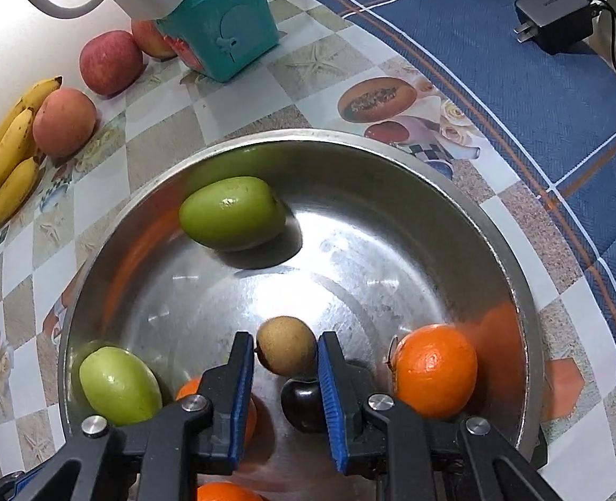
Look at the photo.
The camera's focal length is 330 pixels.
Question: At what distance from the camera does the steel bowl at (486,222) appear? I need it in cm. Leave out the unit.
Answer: 11.4

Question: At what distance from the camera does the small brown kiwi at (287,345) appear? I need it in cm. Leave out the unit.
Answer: 12.0

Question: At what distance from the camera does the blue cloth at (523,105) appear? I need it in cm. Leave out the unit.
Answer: 16.4

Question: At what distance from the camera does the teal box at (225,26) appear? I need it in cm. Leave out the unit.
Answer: 19.0

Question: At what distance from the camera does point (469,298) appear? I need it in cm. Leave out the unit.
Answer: 12.4

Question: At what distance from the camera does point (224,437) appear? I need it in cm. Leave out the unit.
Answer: 6.8

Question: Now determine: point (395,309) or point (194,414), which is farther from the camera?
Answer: point (395,309)

